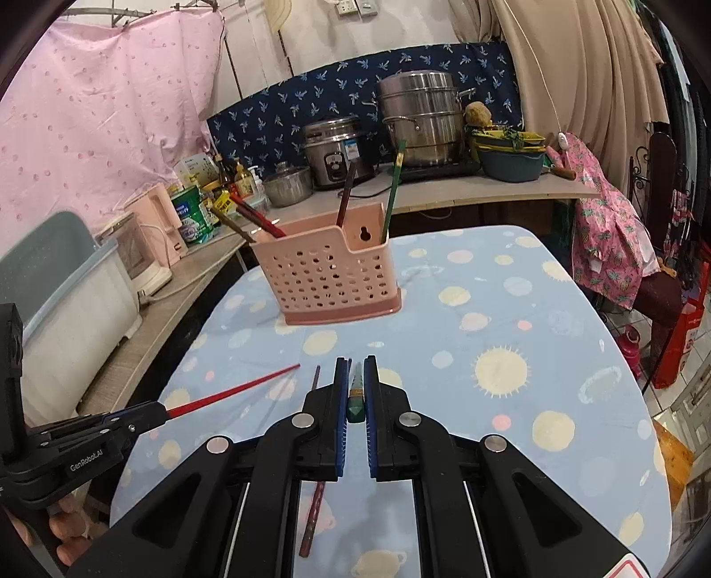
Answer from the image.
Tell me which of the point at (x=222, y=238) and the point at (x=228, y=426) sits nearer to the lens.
point at (x=228, y=426)

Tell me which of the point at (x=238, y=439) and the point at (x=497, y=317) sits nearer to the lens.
point at (x=238, y=439)

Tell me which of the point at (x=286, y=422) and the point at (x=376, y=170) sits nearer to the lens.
point at (x=286, y=422)

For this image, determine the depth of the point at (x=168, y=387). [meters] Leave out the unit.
0.377

